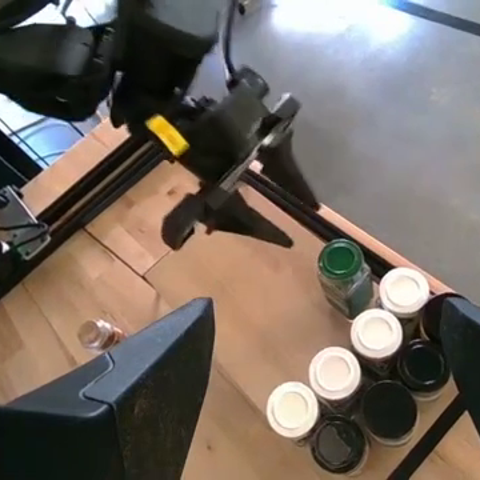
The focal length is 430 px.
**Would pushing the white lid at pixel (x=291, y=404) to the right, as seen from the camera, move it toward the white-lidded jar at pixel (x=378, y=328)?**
Yes

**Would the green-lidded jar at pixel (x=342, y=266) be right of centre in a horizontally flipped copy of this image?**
No

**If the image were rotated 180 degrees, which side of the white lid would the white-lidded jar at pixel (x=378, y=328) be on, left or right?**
Left

